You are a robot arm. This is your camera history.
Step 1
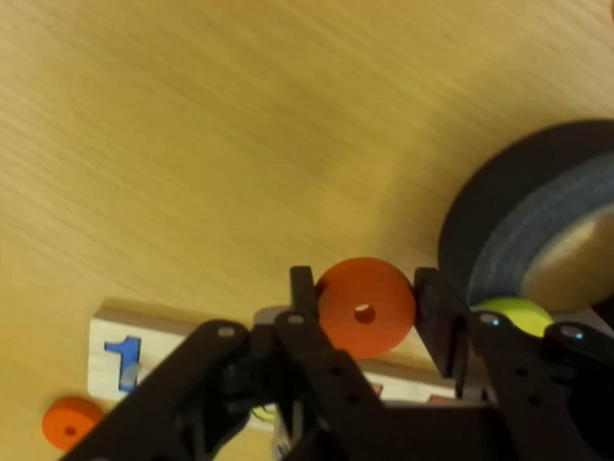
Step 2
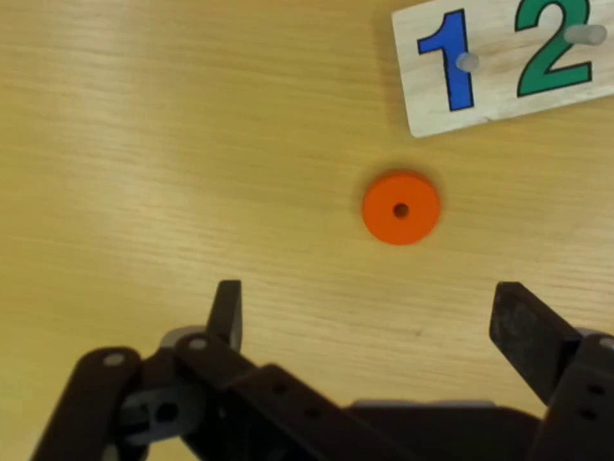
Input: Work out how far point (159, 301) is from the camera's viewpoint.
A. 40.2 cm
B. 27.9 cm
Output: B
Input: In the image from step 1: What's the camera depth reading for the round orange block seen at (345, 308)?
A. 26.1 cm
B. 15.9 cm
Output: B
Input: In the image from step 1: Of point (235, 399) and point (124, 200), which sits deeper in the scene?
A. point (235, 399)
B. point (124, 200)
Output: B
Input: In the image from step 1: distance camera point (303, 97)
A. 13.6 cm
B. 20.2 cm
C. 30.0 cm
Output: B
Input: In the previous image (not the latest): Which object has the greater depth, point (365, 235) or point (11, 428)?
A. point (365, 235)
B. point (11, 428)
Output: B
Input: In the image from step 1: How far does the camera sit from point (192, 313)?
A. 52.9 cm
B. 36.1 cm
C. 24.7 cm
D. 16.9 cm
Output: C
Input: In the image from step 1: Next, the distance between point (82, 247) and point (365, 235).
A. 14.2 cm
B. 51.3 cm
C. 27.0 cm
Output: A
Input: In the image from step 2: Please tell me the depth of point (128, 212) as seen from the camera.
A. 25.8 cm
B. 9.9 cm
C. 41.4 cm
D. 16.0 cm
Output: A
